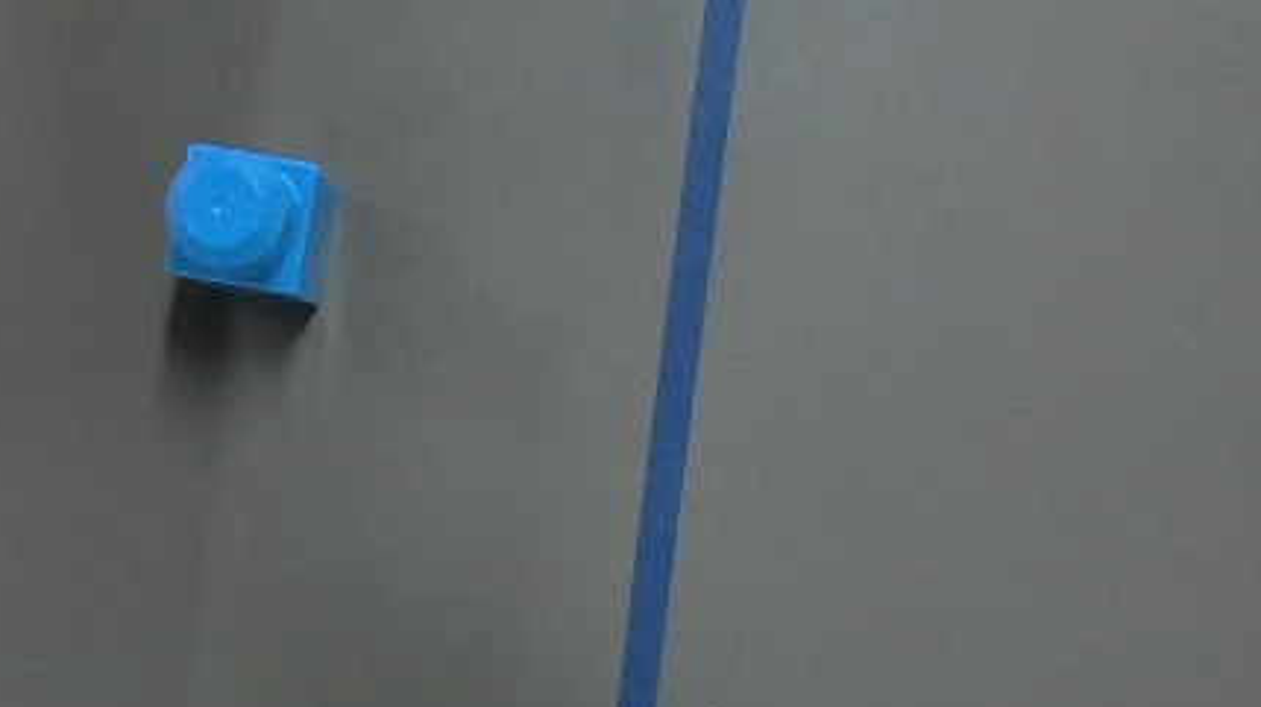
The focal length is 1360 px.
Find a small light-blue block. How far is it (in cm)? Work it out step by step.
Location: (244, 215)
Opposite edges: (237, 288), (260, 158)
Span in the image = sqrt((260 - 237)^2 + (288 - 158)^2) = 132 px
Physical span ≈ 3.1 cm
Depth = focal length * physical span / span in the image = 1360 * 3.1 / 132 = 31.9 cm
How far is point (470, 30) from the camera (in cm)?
35.5
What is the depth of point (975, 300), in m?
0.351
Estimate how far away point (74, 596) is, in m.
0.351
